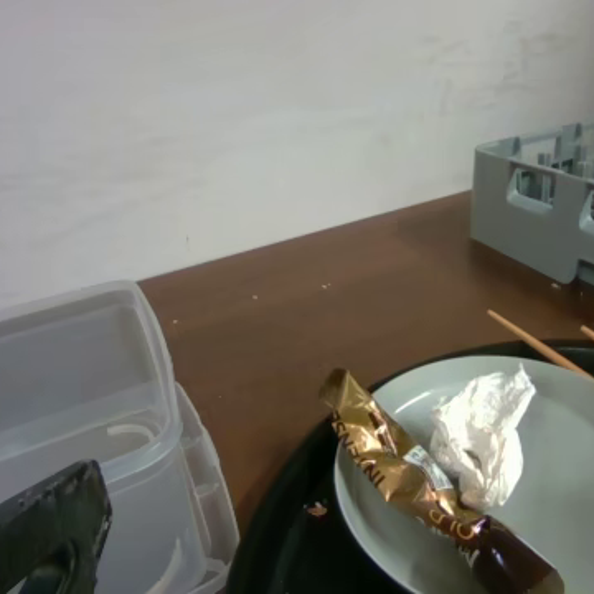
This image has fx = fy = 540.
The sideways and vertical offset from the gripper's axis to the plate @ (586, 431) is 13.5 cm to the right and 15.2 cm down.
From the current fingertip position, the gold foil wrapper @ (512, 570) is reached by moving 6.0 cm to the right, 13.0 cm down and 8.1 cm forward.
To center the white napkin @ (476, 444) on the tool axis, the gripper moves 5.7 cm to the right and 12.7 cm down.
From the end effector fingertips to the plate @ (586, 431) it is 28.2 cm.
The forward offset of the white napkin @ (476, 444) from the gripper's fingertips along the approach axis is 15.5 cm.
